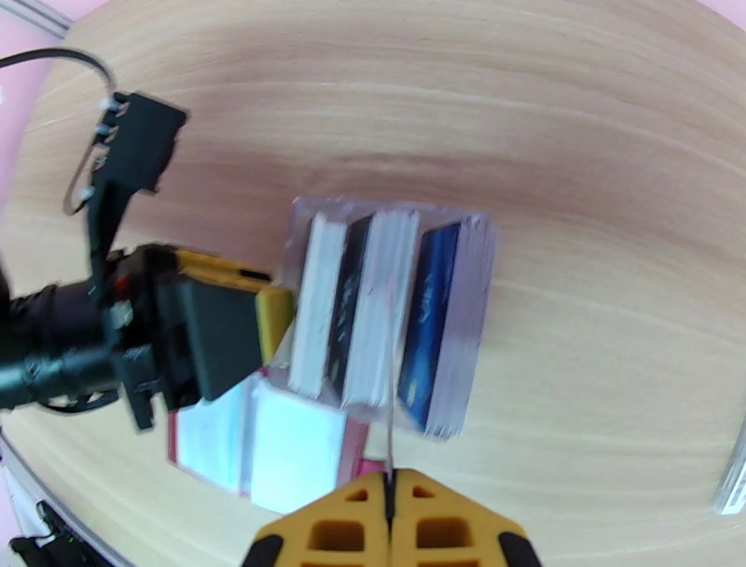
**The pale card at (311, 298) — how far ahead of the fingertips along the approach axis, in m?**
0.105 m

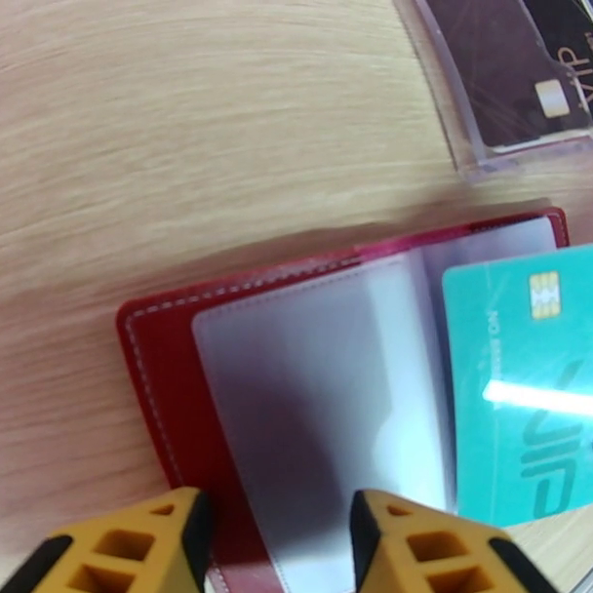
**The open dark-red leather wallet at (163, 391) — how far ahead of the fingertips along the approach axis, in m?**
0.011 m

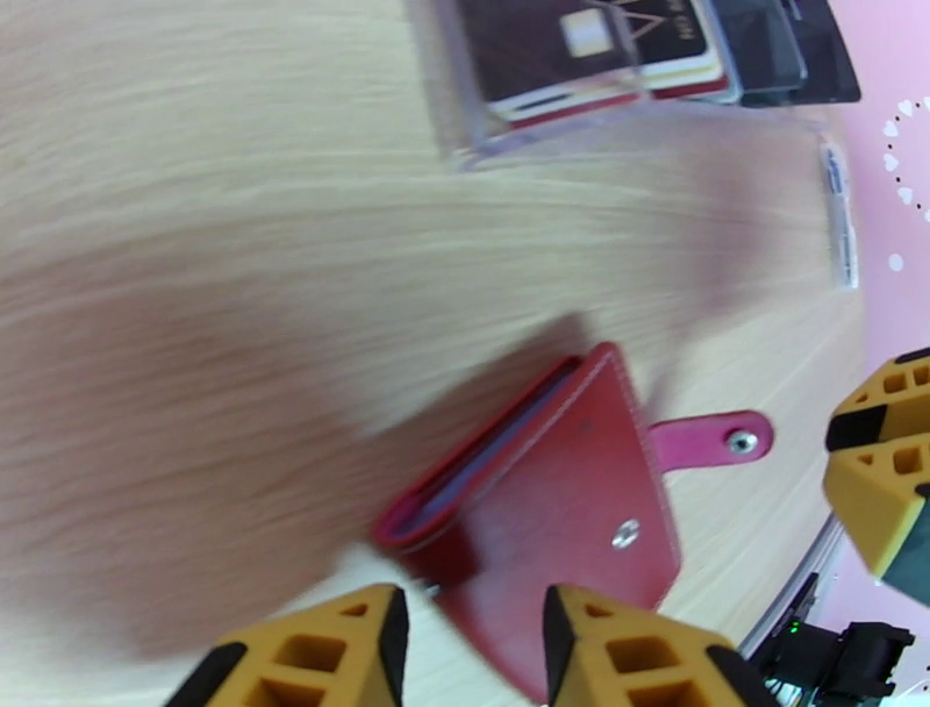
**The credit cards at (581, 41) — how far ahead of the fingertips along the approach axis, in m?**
0.051 m

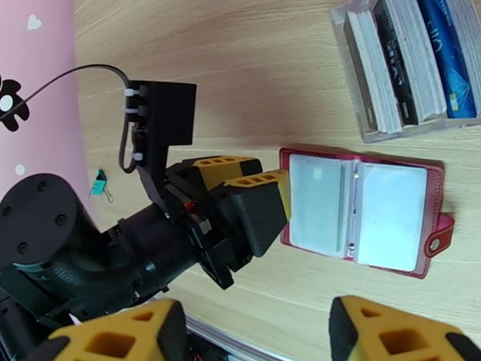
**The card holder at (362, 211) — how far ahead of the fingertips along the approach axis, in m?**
0.170 m

